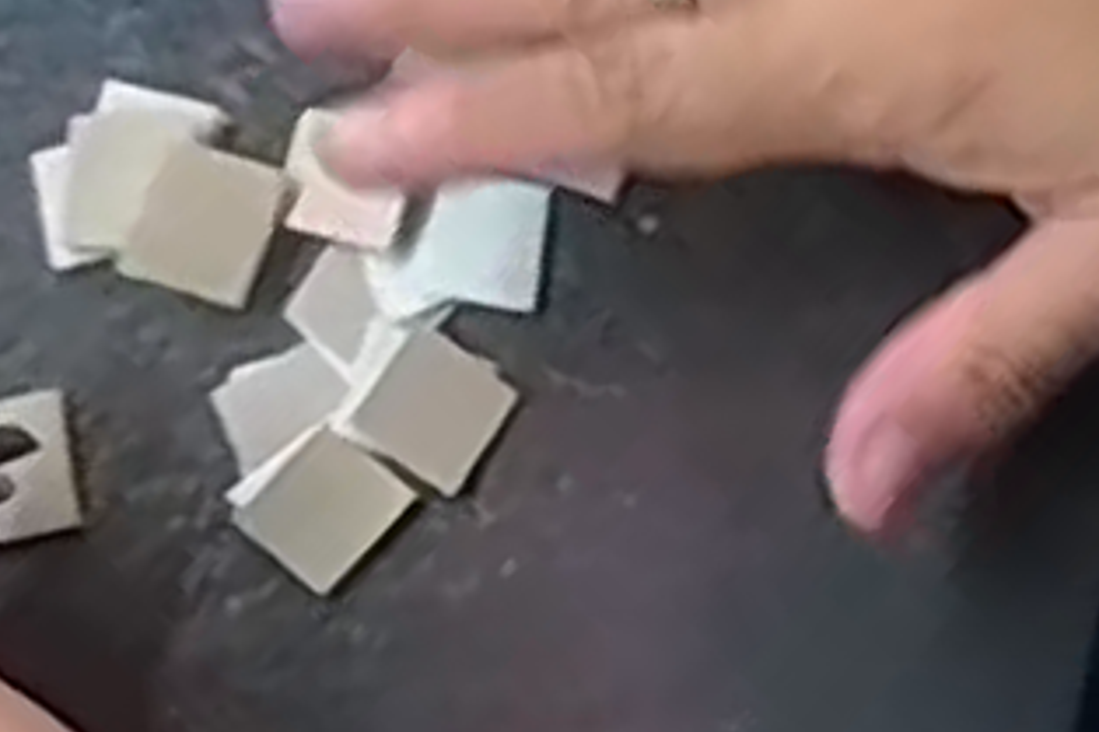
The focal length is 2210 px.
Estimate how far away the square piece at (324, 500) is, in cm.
33.1
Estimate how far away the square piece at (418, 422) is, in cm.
33.4
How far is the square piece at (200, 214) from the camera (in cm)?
34.4
